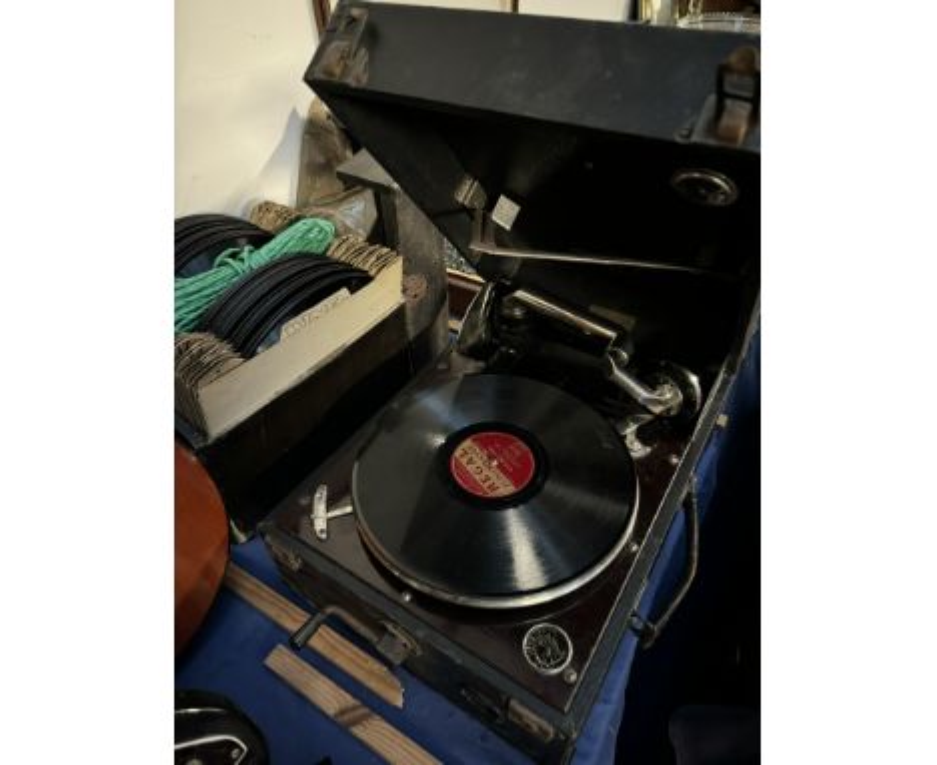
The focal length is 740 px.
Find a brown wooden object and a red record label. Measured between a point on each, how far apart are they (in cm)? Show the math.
Brown wooden object: pixel (197, 545), depth ~ 67.8 cm
Red record label: pixel (493, 465), depth ~ 67.5 cm
Gap across the image ~ 28.2 cm
Depth gap = 67.8 - 67.5 = 0.3 cm
Total distance = sqrt(gap across the image**2 + depth gap**2) = sqrt(28.2**2 + 0.3**2) = 28.2 cm
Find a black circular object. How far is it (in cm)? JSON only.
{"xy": [493, 491], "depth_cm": 65.3}
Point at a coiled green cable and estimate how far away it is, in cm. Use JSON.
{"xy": [245, 265], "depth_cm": 87.0}
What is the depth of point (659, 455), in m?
0.709
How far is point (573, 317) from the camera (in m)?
0.746
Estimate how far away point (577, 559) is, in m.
0.604
